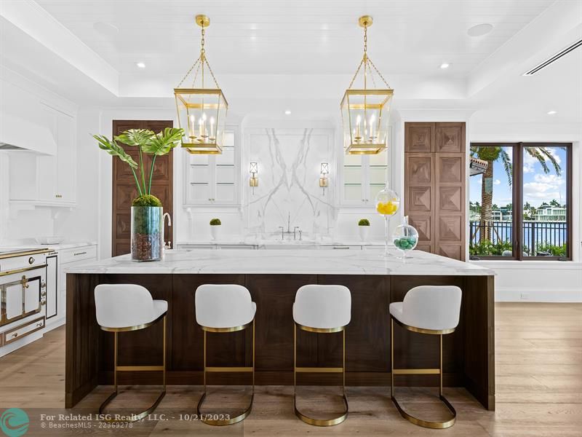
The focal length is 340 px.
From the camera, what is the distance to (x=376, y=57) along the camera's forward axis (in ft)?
13.0

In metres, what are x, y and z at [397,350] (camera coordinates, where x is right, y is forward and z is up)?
(0.82, 2.58, -1.01)

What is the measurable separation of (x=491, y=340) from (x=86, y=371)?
286 cm

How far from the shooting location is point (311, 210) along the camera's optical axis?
5.63m

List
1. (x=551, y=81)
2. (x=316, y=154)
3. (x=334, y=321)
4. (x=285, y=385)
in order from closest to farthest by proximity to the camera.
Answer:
(x=334, y=321) < (x=285, y=385) < (x=551, y=81) < (x=316, y=154)

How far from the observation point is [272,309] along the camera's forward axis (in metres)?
2.58

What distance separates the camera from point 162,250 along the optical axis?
8.78 ft

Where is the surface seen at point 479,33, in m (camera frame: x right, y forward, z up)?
(1.91, 3.41, 1.86)

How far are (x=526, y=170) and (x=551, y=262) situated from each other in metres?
1.58

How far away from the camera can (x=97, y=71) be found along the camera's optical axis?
13.0 ft

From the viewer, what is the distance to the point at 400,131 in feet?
16.1

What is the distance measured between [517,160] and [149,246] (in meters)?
5.96

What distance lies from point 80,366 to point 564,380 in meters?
3.73

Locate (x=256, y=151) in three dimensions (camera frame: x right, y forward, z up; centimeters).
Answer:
(-58, 562, 111)

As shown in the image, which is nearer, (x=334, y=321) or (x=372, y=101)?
(x=334, y=321)

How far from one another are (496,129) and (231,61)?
4.39 meters

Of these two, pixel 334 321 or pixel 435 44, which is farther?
pixel 435 44

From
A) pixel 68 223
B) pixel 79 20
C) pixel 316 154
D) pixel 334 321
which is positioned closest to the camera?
pixel 334 321

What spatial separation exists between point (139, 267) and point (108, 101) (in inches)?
128

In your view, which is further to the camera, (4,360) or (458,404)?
(4,360)

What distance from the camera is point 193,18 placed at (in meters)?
3.18

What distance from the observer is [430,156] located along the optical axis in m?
4.89

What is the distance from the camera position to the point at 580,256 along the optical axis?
18.2ft
